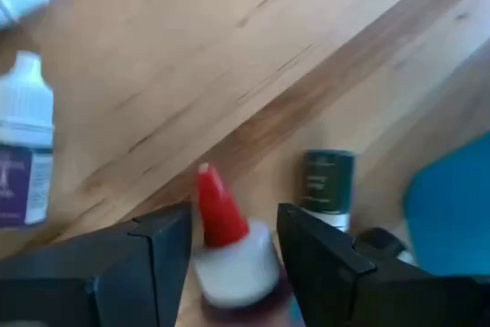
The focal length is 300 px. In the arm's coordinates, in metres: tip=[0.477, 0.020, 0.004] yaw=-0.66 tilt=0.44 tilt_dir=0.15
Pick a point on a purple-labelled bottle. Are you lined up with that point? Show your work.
Purple-labelled bottle: at (13, 144)
Going straight down, the gripper lands at: (228, 209)
Gap right in the image ≈ -0.070 m
Gap up in the image ≈ 0.025 m
Image right, in the arm's axes = (cos(yaw), sin(yaw)) = (cos(-0.66), sin(-0.66)) = (0.790, -0.613)
Image up, in the arm's axes = (-sin(yaw), cos(yaw)) = (0.613, 0.790)
Move = gap right × image right + gap up × image up = -0.070 × (0.790, -0.613) + 0.025 × (0.613, 0.790) = (-0.040, 0.063) m
Goal = tip + move = (0.477, 0.020) + (-0.040, 0.063) = (0.437, 0.083) m
Length of the move = √((-0.040)² + 0.063²) = 0.075 m
Lined up (within 0.02 m)? 0.075 ≥ 0.02, so no
